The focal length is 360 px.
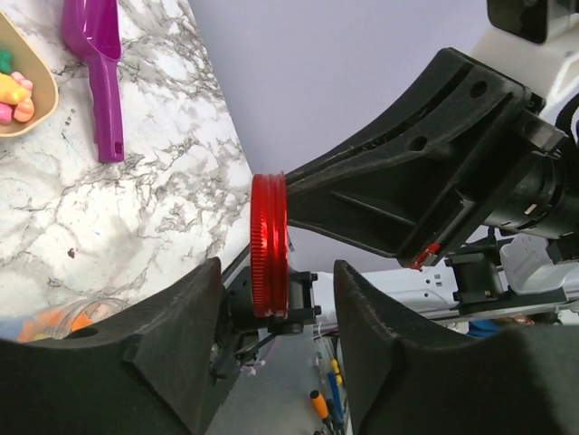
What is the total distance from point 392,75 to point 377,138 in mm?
545

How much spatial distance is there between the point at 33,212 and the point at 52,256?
0.139ft

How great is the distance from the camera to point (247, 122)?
75.4cm

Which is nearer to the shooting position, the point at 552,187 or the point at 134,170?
the point at 552,187

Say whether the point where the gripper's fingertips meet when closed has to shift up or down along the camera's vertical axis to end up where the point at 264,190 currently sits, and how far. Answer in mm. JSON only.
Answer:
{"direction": "up", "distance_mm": 32}

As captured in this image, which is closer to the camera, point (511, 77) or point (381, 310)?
point (381, 310)

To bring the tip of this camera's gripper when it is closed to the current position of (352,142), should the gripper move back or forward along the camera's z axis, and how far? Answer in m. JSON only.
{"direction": "forward", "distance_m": 0.031}

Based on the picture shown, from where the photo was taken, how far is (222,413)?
0.489 meters

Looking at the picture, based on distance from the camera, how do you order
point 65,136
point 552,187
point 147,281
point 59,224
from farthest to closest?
1. point 147,281
2. point 65,136
3. point 59,224
4. point 552,187

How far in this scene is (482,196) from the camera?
0.170 metres

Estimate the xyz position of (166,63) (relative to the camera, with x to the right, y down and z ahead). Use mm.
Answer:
(-200, -251, 559)

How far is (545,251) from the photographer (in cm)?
31.7

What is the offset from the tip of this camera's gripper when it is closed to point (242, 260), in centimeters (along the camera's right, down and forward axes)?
(-8.3, 5.1, 49.6)

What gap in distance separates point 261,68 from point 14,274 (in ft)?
1.866

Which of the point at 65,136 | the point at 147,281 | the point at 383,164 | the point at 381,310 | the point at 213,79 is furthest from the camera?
the point at 213,79

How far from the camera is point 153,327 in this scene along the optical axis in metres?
0.077

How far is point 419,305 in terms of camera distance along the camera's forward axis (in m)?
0.476

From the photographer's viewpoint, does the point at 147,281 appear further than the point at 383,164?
Yes

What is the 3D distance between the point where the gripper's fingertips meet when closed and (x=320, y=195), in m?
0.046

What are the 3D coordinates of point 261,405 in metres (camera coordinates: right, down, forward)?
(-0.051, 0.304, 0.584)

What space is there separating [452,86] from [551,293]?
0.388 meters

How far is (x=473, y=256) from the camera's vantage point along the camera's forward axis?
0.474 m

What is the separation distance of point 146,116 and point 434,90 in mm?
424

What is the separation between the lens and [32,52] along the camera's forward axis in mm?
303

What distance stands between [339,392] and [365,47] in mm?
783

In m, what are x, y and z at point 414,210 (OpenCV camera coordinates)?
(0.064, -0.006, 0.186)

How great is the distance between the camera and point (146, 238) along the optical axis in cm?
43.6
